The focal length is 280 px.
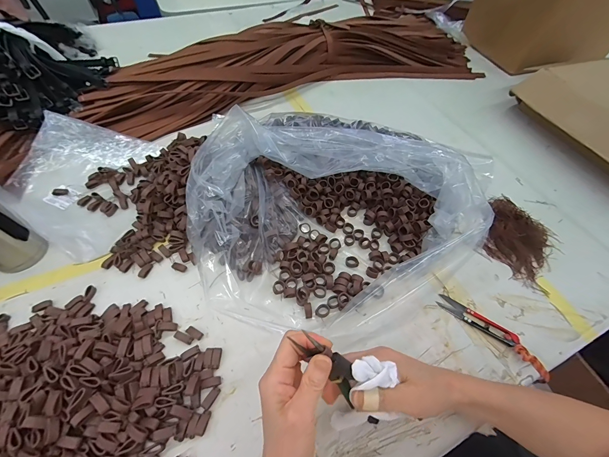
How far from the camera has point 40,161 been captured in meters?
0.538

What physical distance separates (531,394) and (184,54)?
33.71 inches

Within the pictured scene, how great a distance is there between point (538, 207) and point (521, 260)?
0.146 meters

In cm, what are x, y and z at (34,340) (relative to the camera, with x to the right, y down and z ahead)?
(-32.7, 13.7, 35.2)

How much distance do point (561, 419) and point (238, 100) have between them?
2.374 feet

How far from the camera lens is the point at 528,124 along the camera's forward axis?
2.055 feet

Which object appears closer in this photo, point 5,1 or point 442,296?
point 442,296

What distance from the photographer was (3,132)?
21.99 inches

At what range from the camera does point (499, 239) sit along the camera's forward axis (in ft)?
1.488

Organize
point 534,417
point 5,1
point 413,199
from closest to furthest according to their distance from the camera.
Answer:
point 534,417, point 413,199, point 5,1

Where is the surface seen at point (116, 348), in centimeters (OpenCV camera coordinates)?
(-22.4, 14.4, 34.5)

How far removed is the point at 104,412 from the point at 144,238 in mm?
232

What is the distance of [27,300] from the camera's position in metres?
0.401

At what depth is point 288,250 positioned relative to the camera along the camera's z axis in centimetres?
43.2

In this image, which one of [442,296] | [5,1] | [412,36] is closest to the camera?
[442,296]

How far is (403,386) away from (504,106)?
28.40 inches

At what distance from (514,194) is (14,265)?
0.827 meters

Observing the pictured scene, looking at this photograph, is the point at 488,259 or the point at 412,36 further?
the point at 412,36

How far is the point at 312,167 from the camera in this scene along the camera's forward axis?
15.96 inches

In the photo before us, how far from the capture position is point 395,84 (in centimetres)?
68.7

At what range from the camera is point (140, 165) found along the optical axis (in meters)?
0.544

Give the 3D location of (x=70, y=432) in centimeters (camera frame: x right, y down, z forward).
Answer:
(-23.8, 20.8, 29.4)

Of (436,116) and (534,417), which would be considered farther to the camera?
(436,116)
